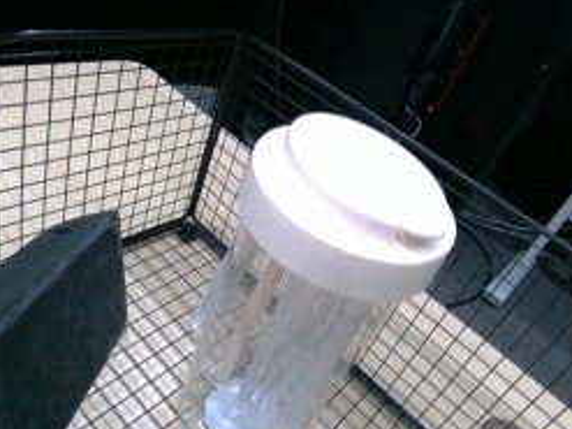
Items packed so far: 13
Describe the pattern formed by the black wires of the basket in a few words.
A grid of small squares
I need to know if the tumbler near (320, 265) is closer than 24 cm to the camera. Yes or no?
yes
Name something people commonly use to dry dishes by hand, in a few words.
A tea towel
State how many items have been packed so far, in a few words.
13 items
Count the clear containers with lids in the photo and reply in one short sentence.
There is one clear container with a lid.
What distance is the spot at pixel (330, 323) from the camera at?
Maybe 18.9 cm.
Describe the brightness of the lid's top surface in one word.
Overexposed
